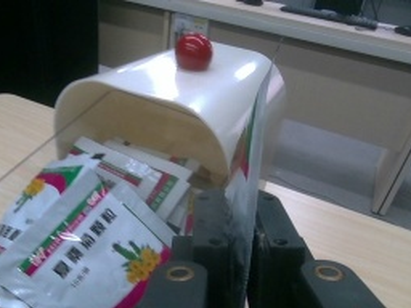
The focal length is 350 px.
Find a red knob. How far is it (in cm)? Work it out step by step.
Location: (195, 50)
Edges: (175, 46), (211, 55)
Size in pixels = √((211 - 175)² + (55 - 46)²) = 37 px
Actual size ≈ 2.6 cm
Distance = focal length × actual size / size in pixels = 350 × 2.6 / 37 = 24.6 cm
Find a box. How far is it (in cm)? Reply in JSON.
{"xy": [182, 103], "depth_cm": 18.7}
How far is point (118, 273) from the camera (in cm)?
17.9
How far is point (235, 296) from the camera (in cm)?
8.4
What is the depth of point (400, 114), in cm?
138.2
